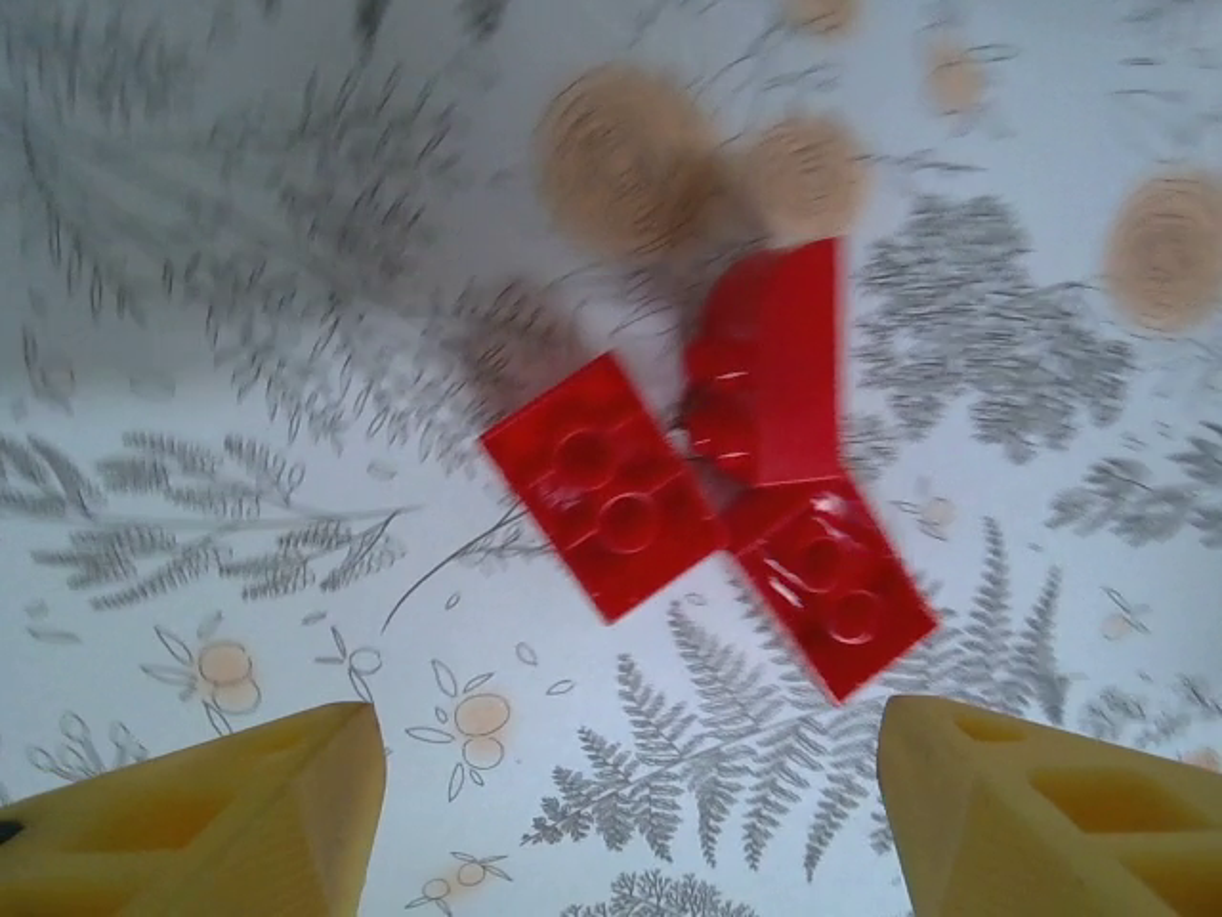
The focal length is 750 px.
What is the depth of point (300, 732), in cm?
8.1
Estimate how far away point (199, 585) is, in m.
0.16
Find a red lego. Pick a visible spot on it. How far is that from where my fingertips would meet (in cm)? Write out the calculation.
Where the fingertips would meet: at (631, 731), depth ≈ 9.4 cm
Red lego: at (583, 453), depth ≈ 14.8 cm
Forward = object depth − fingertip depth = 14.8 − 9.4 = 5.4 cm
Right of the fingertips ≈ -0.9 cm
Down from the fingertips ≈ -3.6 cm
Straight-line distance = √(forward² + right² + down²) = √(5.4² + (-0.9)² + (-3.6)²) = 6.6 cm
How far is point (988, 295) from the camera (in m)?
0.18
